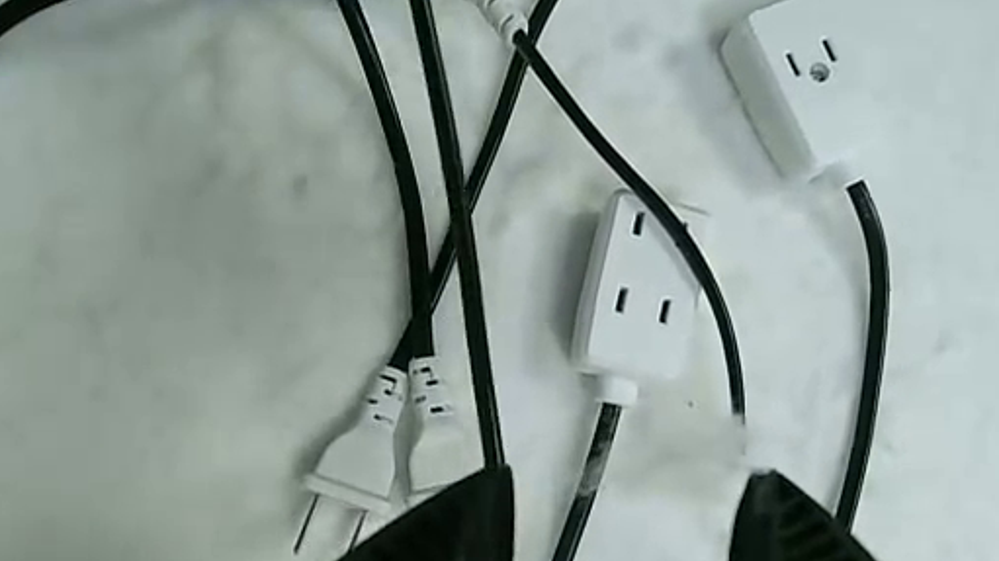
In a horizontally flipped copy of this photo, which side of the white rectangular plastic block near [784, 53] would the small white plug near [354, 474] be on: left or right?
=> Right
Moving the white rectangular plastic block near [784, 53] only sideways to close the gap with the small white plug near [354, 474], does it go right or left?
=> Left
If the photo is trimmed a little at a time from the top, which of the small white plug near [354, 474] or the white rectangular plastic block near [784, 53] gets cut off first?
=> The white rectangular plastic block
